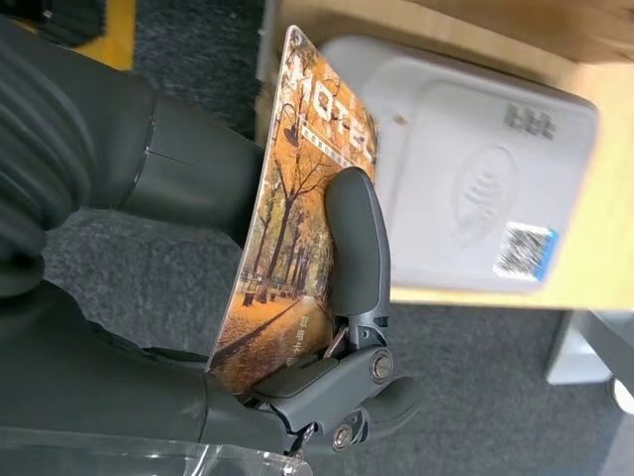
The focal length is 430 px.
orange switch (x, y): no orange switch in this image
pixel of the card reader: (476, 178)
